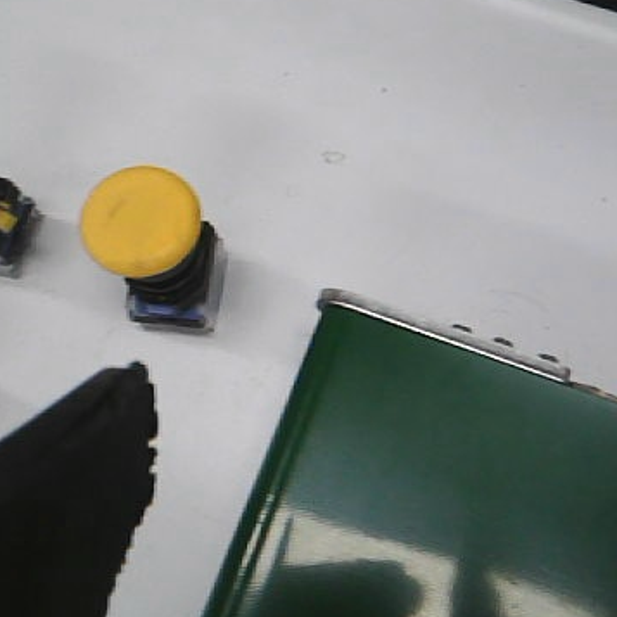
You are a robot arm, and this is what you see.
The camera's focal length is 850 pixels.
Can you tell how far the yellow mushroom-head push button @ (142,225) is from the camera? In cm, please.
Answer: 26.5
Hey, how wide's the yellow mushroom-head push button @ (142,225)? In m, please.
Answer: 0.030
